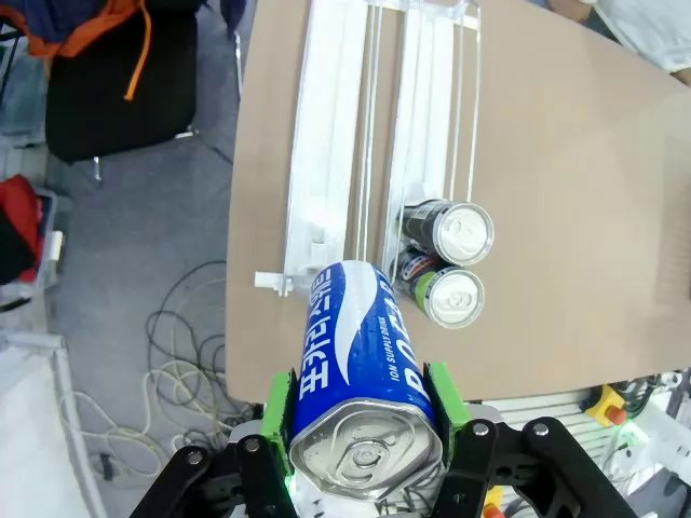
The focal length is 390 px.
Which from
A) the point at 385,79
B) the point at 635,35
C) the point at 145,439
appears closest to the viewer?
the point at 385,79

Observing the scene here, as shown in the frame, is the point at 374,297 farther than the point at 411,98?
No

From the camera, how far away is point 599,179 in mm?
507

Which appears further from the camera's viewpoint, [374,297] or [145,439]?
[145,439]

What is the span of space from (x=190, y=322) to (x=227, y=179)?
20.95 inches

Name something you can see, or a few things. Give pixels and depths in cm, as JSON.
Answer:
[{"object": "white rack", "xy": [324, 130], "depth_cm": 42.8}, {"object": "blue can", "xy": [362, 346], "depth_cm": 13.4}]

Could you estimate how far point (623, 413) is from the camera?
2.190 feet

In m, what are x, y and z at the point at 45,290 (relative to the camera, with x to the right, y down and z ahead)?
(-1.234, 0.047, 1.227)

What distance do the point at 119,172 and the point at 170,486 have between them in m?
1.46

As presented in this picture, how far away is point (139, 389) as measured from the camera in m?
1.35

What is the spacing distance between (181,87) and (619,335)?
1.10 metres

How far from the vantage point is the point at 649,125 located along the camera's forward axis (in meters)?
0.51

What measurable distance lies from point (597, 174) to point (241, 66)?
3.962ft

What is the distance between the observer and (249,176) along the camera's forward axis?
1.405 feet

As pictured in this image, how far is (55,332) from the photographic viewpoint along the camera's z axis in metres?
1.26

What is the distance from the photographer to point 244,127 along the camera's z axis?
1.366ft

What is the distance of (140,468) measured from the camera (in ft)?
4.58

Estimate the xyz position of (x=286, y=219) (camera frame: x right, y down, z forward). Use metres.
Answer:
(-0.077, -0.069, 0.441)
